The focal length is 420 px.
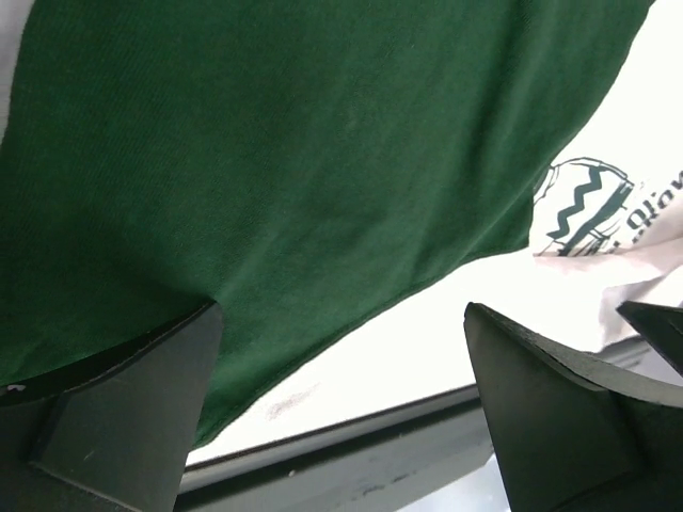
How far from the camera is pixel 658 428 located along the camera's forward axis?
0.187ft

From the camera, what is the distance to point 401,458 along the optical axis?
1.103ft

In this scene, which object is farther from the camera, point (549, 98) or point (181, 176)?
point (549, 98)

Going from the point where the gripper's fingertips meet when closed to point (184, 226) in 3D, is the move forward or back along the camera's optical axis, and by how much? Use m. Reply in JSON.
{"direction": "back", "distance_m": 0.030}

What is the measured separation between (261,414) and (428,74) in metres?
0.163

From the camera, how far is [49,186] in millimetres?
98

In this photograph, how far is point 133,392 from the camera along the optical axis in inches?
3.58

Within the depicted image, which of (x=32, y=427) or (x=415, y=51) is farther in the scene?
(x=415, y=51)

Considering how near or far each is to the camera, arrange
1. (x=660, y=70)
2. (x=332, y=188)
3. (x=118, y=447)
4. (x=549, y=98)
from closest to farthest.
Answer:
(x=118, y=447), (x=332, y=188), (x=549, y=98), (x=660, y=70)

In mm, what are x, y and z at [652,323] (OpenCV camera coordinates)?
(252, 50, 339)

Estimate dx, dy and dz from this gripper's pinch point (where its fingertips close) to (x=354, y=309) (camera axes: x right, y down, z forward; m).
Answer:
(0.006, 0.004, 0.037)

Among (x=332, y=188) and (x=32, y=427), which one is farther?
(x=332, y=188)

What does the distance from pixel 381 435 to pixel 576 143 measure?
0.226 m

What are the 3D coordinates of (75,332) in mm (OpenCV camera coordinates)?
(-79, 20, 122)

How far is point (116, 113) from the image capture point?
0.316 feet

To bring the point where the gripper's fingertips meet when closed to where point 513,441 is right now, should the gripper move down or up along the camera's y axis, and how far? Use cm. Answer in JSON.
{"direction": "down", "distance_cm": 2.9}

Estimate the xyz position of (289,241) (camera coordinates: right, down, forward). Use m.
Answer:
(-0.019, -0.007, 0.148)

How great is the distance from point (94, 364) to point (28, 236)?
39 mm

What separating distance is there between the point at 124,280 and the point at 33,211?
3.0 cm

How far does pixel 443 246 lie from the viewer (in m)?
0.191

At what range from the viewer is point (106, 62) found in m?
0.089

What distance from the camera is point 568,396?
0.080 metres

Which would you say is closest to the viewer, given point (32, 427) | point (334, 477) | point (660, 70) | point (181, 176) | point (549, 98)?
point (32, 427)

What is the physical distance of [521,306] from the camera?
0.943 ft

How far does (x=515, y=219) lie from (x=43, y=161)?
7.83 inches

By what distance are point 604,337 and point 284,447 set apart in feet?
1.213

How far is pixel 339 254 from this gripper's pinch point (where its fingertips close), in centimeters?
2.3
